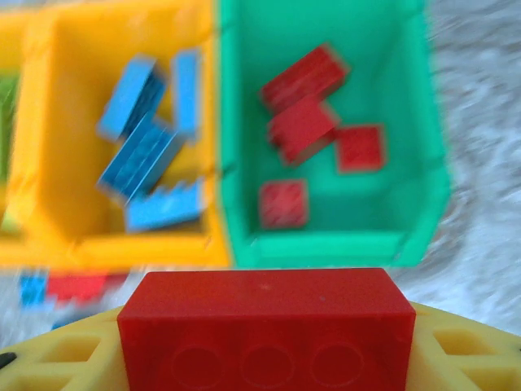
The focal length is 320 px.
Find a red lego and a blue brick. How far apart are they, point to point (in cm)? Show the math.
Red lego: at (322, 329), depth ≈ 6.2 cm
Blue brick: at (138, 93), depth ≈ 24.3 cm
Gap in the image plane ≈ 15.0 cm
Depth gap = 24.3 - 6.2 = 18.1 cm
Total distance = sqrt(gap in the image plane^2 + depth gap^2) = sqrt(15.0^2 + 18.1^2) = 23.5 cm
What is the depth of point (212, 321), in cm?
6.2
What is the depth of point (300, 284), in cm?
7.2
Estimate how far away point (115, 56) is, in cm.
24.7
